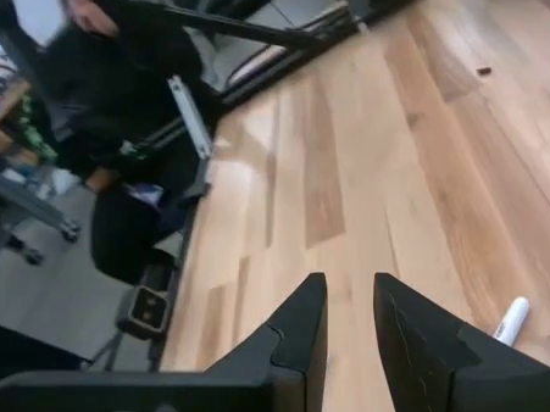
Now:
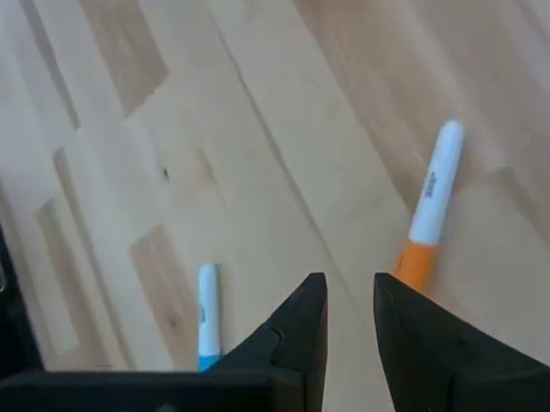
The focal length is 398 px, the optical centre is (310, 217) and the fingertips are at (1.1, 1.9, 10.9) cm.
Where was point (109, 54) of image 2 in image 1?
[310, 213]
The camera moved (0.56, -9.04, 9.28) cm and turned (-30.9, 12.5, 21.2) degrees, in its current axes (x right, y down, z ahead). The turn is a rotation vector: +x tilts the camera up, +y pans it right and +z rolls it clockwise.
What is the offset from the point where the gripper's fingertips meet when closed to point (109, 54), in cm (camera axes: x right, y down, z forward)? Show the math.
Same point in image 1: (310, 213)
Lens distortion: small
With the camera's turn undone = (310, 213) rotated by (30.9, -12.5, -21.2) degrees = (166, -6)
Shift in y = -6 - 54 = -60 px
Pixels from centre = -6 - 217 = -223 px
Depth = (focal length * move down - pixels from centre * move ahead) / shift = (398 * (-9.04) - (-223) * 9.28) / (-60) = (-3597.92 - (-2069.44)) / (-60) = -1528.48 / (-60) = 25.5 cm
Right of the camera ~ -13.0 cm
Down from the camera ~ -10.6 cm
Offset = (right, down, depth) - fingertips = (-13.0, -10.6, 25.5) - (1.1, 1.9, 10.9) = (-14.1, -12.5, 14.6) cm
Between the fingers? no
